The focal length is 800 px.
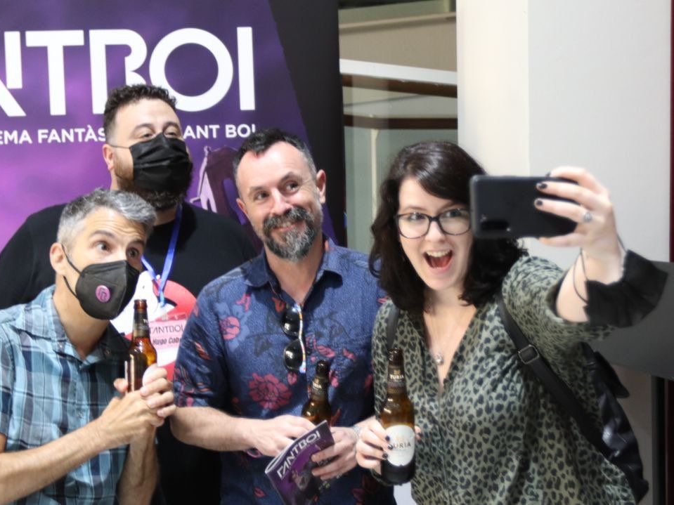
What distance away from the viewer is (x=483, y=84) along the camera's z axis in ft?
11.7

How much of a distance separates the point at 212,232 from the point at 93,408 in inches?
45.4

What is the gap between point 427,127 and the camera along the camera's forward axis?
5.05 metres

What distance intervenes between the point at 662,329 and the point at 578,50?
3.82 feet

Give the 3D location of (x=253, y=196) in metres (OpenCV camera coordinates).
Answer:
(-0.26, -0.17, 2.47)

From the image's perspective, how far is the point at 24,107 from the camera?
3513mm

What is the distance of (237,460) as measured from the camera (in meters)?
2.45

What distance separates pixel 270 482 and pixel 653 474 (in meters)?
1.60

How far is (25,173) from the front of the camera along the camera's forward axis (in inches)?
139

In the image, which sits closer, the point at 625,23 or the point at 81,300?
the point at 81,300

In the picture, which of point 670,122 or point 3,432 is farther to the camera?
point 670,122

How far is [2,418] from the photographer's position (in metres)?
2.18

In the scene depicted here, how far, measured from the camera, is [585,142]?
3162mm

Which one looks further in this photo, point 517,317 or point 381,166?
point 381,166

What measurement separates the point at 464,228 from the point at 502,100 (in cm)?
152

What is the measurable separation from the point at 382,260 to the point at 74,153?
75.3 inches

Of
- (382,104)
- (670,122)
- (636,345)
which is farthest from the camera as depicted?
(382,104)

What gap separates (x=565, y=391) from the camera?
183 cm

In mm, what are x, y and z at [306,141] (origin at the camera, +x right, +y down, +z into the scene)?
(-141, -506, 3653)

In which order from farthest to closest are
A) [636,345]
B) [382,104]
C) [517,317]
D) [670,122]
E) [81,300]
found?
1. [382,104]
2. [670,122]
3. [636,345]
4. [81,300]
5. [517,317]

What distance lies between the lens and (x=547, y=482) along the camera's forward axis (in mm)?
1874

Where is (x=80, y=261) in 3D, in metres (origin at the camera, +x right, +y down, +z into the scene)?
(-0.74, 0.03, 2.30)

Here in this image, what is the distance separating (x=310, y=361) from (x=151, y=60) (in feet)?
5.95
